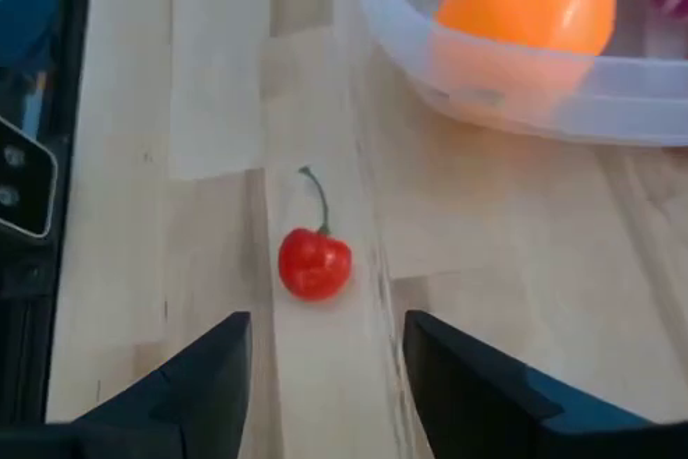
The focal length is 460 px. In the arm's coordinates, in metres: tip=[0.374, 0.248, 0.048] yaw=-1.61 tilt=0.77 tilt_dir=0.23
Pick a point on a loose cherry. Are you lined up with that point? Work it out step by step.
Loose cherry: pixel (314, 262)
Spot straight below the gripper: (361, 362)
Gap right in the image ≈ -0.013 m
Gap up in the image ≈ 0.034 m
Image right, in the arm's axes = (cos(yaw), sin(yaw)) = (cos(-1.61), sin(-1.61)) = (-0.039, -0.999)
Image up, in the arm's axes = (-sin(yaw), cos(yaw)) = (0.999, -0.039)
Move = gap right * image right + gap up * image up = -0.013 * (-0.039, -0.999) + 0.034 * (0.999, -0.039) = (0.034, 0.012) m
New position = tip + move = (0.374, 0.248) + (0.034, 0.012) = (0.408, 0.260) m
Distance to move = sqrt(0.034^2 + 0.012^2) = 0.036 m
Lined up (within 0.02 m)? 0.036 >= 0.02, so no
